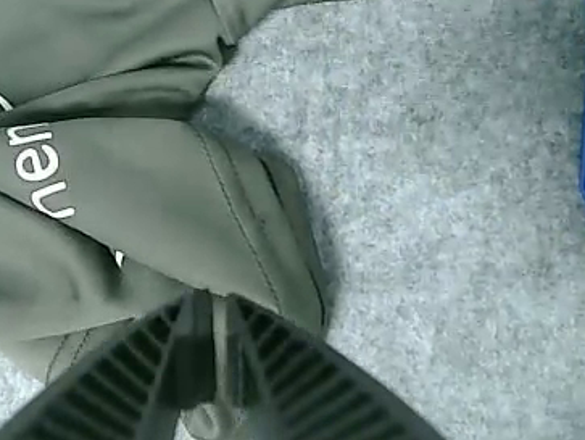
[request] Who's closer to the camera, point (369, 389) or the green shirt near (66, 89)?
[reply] point (369, 389)
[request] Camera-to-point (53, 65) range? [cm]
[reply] 21.4 cm
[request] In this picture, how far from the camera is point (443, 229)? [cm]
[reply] 22.6 cm
